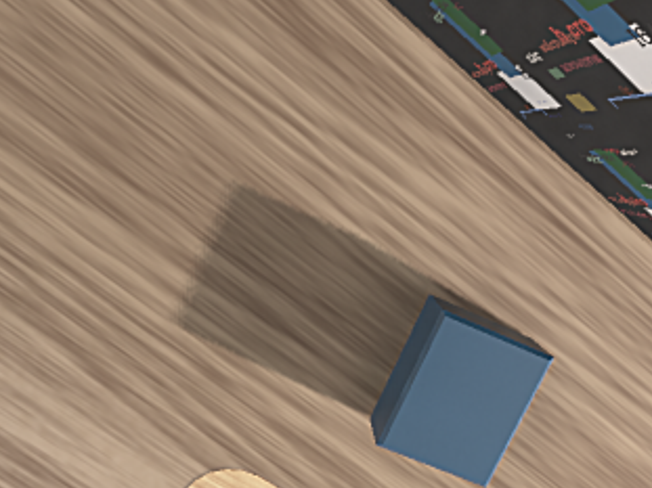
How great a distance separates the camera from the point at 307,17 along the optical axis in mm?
175

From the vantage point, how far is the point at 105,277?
18.3 cm

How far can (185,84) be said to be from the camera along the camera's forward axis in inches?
6.95

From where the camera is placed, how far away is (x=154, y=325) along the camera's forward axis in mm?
186

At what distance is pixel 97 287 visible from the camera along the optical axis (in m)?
0.184

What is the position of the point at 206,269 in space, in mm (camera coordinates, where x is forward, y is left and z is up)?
(184, 33, -7)

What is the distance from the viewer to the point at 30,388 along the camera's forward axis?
0.187m

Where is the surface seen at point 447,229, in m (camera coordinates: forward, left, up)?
(0.185, -0.034, 0.004)

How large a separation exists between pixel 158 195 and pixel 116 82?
31 mm

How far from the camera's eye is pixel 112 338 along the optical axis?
0.186m

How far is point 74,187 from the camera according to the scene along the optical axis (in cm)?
18.0
